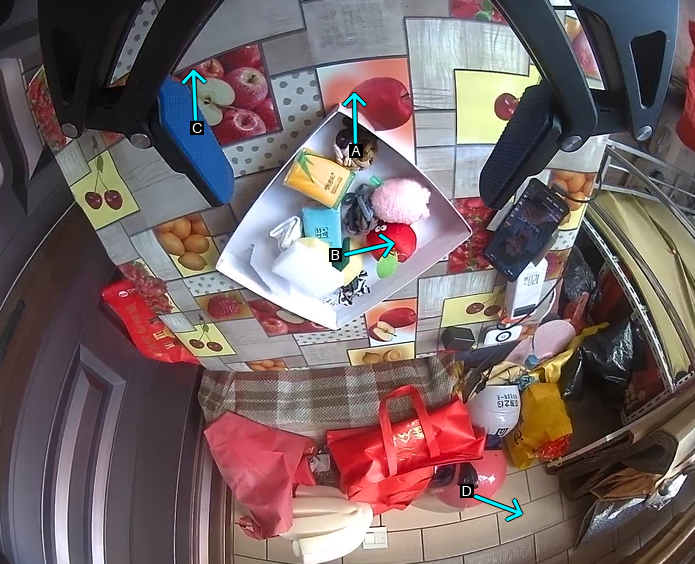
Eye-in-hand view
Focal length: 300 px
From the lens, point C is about 249 mm away.
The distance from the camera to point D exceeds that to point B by 272 mm.
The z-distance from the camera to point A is 291 mm.
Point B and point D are 1060 mm apart.
